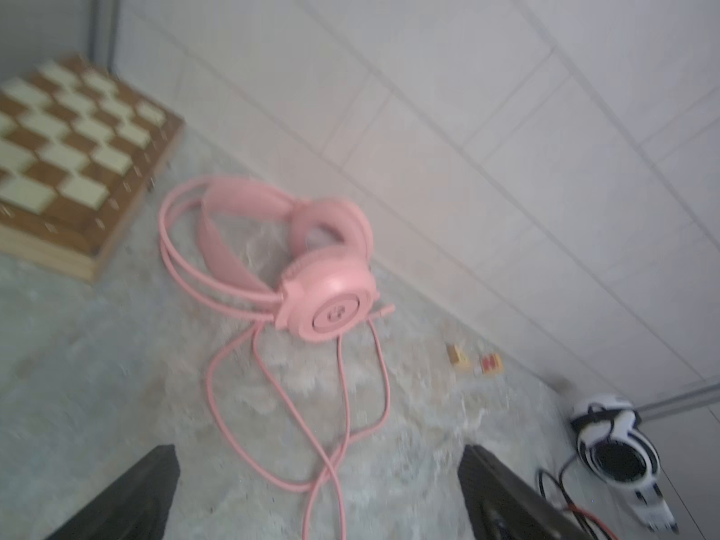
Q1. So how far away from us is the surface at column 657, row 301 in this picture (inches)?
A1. 24.1

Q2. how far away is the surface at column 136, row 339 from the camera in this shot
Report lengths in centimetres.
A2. 21.0

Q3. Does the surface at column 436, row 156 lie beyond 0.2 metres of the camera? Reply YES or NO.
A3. YES

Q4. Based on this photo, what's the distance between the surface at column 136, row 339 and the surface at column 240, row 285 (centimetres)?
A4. 9.1

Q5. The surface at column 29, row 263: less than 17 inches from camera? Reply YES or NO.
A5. YES

